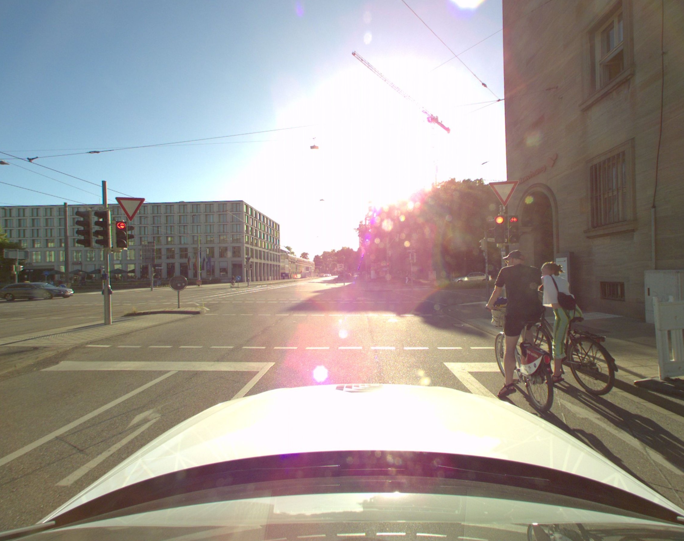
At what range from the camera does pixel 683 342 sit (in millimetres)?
3431

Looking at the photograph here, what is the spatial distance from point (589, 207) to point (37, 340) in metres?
15.6

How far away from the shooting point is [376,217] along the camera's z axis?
48413 millimetres

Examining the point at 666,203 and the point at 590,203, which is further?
the point at 590,203

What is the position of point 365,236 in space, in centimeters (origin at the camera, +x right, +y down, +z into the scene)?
(392, -553, 4784)

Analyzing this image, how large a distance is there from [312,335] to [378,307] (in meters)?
6.57

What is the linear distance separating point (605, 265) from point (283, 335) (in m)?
9.66

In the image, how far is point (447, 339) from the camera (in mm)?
6873

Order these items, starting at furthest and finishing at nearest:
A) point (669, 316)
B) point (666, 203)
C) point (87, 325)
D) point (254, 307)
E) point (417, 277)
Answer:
1. point (417, 277)
2. point (254, 307)
3. point (87, 325)
4. point (666, 203)
5. point (669, 316)

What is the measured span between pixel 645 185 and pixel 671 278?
2529 mm

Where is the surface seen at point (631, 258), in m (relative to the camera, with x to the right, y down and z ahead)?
(7.90, -0.31, 7.62)

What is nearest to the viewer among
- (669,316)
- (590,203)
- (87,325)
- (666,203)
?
(669,316)

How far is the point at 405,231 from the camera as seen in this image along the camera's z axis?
154 ft

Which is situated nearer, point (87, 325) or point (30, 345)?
point (30, 345)

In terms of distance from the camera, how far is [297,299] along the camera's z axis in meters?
18.6

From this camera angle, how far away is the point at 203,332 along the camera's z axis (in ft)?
27.0

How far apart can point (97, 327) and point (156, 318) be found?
182 centimetres

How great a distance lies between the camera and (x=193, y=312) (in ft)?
38.8

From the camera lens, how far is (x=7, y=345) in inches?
272

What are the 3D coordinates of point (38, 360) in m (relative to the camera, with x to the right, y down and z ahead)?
(-5.67, 1.66, 5.75)

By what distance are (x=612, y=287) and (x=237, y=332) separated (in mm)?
10952

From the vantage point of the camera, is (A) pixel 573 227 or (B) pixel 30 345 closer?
(B) pixel 30 345

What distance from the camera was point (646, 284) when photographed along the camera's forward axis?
22.6 feet
